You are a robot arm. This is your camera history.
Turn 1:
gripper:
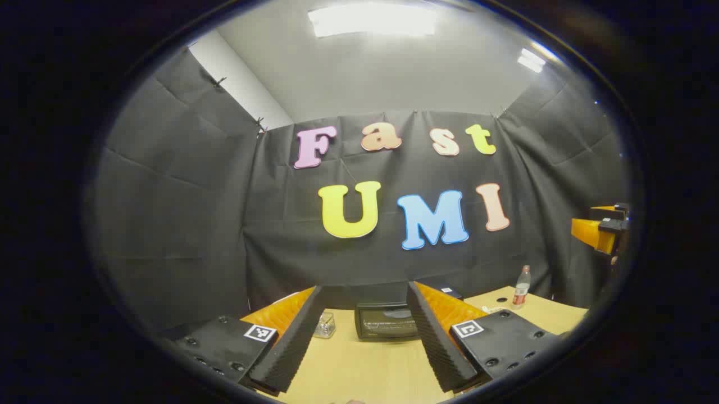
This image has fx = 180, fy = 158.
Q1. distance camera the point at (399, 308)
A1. 18.6 inches.

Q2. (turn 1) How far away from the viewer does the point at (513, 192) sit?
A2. Depth: 33.6 inches.

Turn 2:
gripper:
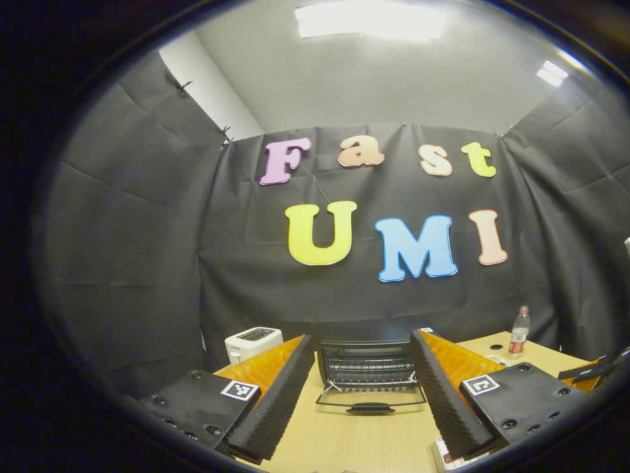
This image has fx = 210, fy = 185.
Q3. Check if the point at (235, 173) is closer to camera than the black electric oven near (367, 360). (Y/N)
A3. N

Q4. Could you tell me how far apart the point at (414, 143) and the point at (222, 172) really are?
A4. roughly 48.0 inches

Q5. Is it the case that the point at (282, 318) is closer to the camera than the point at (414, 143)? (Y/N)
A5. Y

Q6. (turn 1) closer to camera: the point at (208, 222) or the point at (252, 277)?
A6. The point at (208, 222).

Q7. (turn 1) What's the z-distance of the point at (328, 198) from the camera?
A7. Its depth is about 39.5 inches.

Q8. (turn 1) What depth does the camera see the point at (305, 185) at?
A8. Roughly 41.7 inches.

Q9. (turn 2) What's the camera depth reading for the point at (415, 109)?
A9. Somewhere near 70.7 inches.

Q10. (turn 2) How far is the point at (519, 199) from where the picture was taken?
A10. 30.1 inches from the camera.

